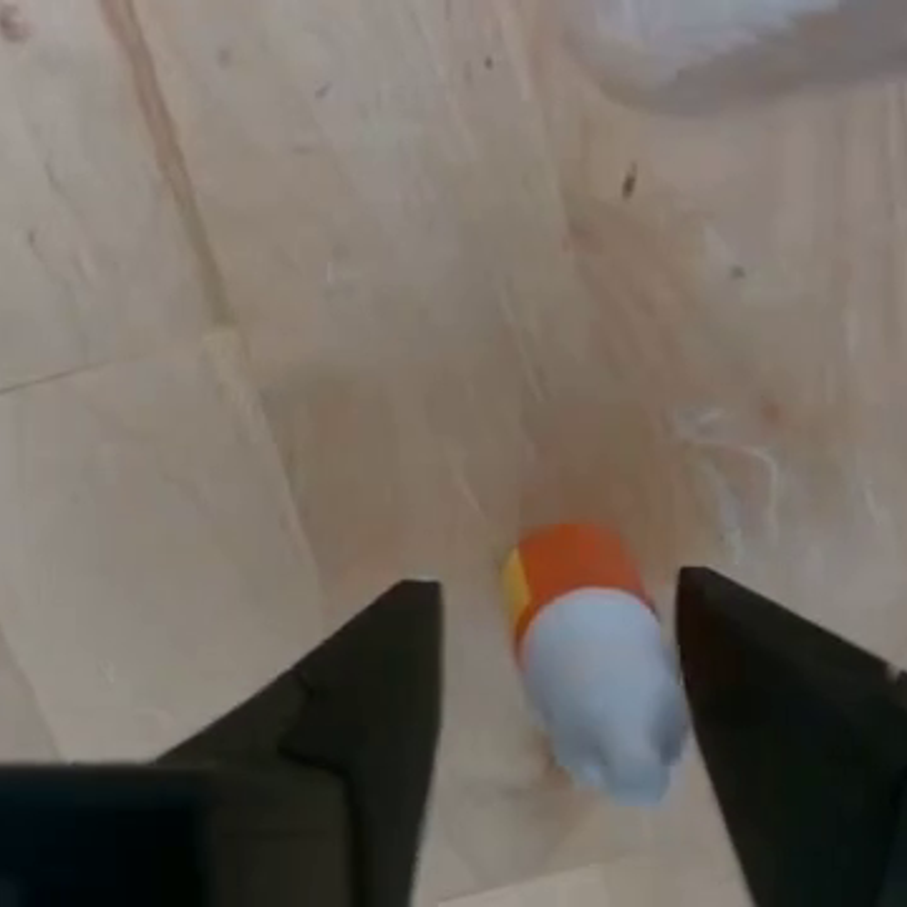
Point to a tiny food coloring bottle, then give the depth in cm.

(593,668), 9 centimetres

